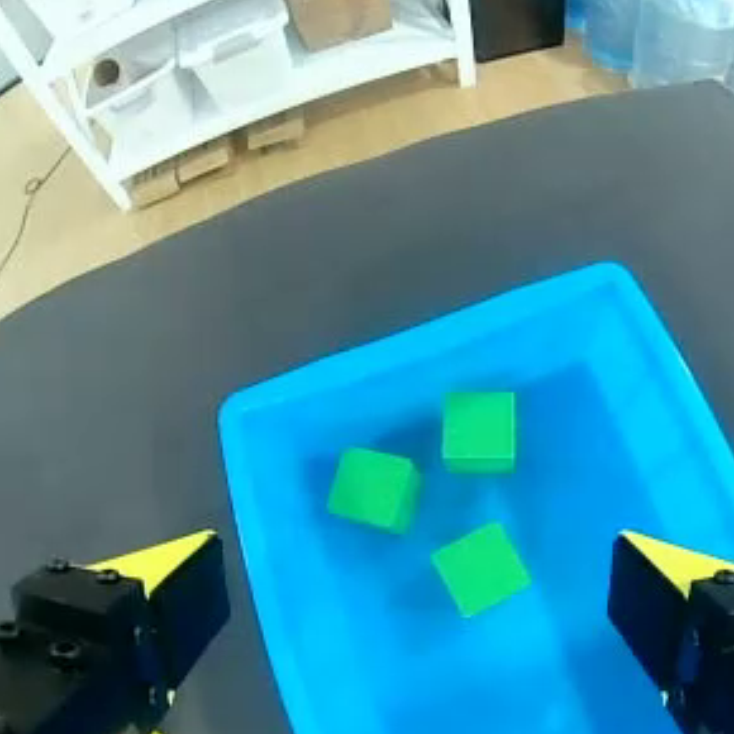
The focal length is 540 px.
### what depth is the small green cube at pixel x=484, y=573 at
19.0 centimeters

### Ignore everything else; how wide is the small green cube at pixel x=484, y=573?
2.9 centimeters

